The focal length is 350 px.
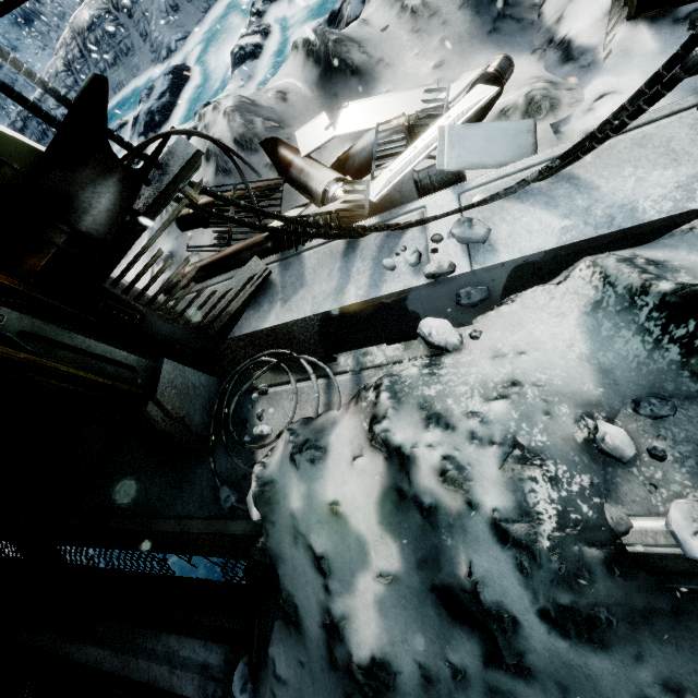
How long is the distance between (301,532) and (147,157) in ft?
6.36

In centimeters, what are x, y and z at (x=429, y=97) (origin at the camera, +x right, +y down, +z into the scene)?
(62, -193, 269)

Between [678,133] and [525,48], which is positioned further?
[525,48]

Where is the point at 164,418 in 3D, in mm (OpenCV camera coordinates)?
(-1054, 395, 1989)

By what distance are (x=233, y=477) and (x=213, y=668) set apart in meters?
1.19

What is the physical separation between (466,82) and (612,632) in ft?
9.67

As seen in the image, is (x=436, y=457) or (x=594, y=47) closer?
(x=436, y=457)

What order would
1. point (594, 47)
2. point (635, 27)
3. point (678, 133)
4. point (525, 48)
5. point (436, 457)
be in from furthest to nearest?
point (525, 48), point (594, 47), point (635, 27), point (678, 133), point (436, 457)

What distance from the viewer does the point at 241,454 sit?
2.00 meters

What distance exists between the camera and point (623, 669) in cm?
109

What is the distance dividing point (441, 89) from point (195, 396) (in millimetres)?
2460

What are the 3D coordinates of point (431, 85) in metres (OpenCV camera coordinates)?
(0.66, -2.10, 2.78)

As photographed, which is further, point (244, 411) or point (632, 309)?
point (244, 411)

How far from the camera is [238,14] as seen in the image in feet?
30.5

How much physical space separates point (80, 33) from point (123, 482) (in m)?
16.9

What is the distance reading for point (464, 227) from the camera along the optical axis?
1.78m

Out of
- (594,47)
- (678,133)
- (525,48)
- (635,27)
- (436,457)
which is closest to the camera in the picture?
(436,457)

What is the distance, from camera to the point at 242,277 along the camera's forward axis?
247 cm

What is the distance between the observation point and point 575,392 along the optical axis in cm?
130

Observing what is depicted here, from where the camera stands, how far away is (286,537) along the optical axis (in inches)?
61.7

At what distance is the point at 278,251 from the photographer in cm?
258

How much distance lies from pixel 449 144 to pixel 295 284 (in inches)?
49.0

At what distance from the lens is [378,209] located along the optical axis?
89.1 inches
